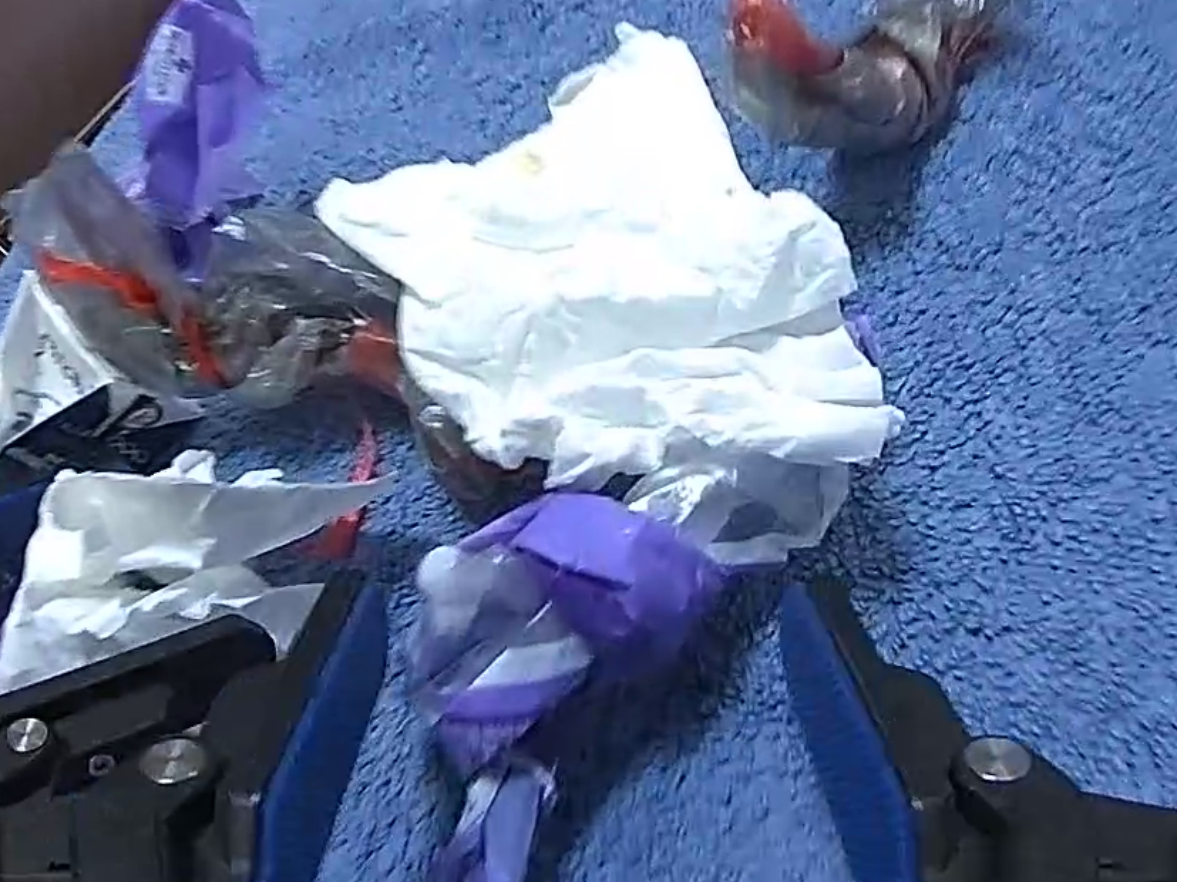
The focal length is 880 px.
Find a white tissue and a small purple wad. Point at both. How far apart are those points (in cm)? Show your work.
White tissue: at (609, 306), depth ≈ 12.3 cm
Small purple wad: at (562, 595), depth ≈ 10.7 cm
Gap across the image ≈ 3.7 cm
Depth gap = 12.3 - 10.7 = 1.6 cm
Straight-line distance = √(gap across the image² + depth gap²) = √(3.7² + 1.6²) = 4.0 cm
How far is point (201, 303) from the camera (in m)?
0.18
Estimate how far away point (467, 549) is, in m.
0.11
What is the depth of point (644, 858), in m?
0.12
